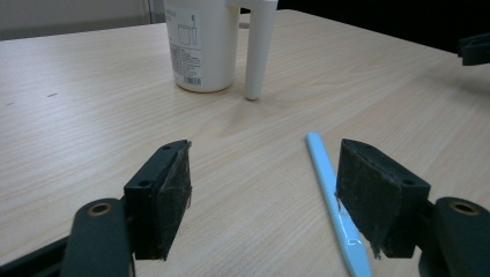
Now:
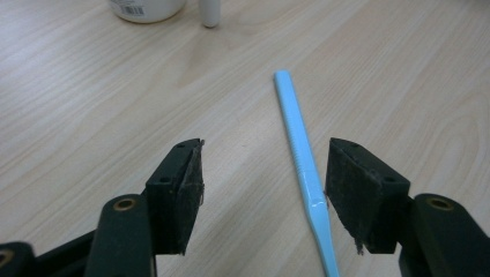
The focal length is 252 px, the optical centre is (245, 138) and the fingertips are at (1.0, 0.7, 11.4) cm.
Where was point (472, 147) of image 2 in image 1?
out of view
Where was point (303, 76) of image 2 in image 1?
[331, 141]
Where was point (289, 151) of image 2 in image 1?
[321, 196]
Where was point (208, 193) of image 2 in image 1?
[240, 224]
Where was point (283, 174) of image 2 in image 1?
[317, 216]
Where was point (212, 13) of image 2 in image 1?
[254, 89]
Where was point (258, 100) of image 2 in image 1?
[291, 154]
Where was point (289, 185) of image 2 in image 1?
[323, 227]
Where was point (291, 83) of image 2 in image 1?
[322, 143]
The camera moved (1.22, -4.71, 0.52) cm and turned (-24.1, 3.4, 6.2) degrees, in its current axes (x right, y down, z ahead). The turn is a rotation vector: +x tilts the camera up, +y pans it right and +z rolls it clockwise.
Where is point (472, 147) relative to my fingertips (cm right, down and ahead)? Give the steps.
Same point in image 1: out of view, so can't triangulate
Estimated depth ≈ 17.6 cm
Right of the camera ≈ 16.1 cm
Down from the camera ≈ 0.6 cm
From the fingertips = (right, down, depth) - fingertips = (16.1, 0.6, 17.6) - (1.0, 0.7, 11.4) = (15.1, -0.1, 6.2) cm
Between the fingers? no
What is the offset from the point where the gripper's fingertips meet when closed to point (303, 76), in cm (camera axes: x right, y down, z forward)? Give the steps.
Same point in image 1: (331, 141)
Lens distortion: small
Without the rotation = (331, 141) rotated by (24.1, -3.4, -6.2) degrees = (316, 20)
Parallax in y = 20 - 76 = -56 px
Pixels from centre = 20 - 138 = -118 px
Depth = (focal length × move down - pixels from centre × move ahead) / parallax = (252 × (-4.71) - (-118) × 0.52) / (-56) = (-1186.92 - (-61.36)) / (-56) = -1125.56 / (-56) = 20.1 cm
Right of the camera = (x - centre x) × depth / focal length = (303 - 245) × 20.1 / 252 = 4.6 cm
Down from the camera = (y - centre y) × depth / focal length = (76 - 138) × 20.1 / 252 = -4.9 cm
From the fingertips = (right, down, depth) - fingertips = (4.6, -4.9, 20.1) - (1.0, 0.7, 11.4) = (3.6, -5.6, 8.7) cm
Between the fingers? no
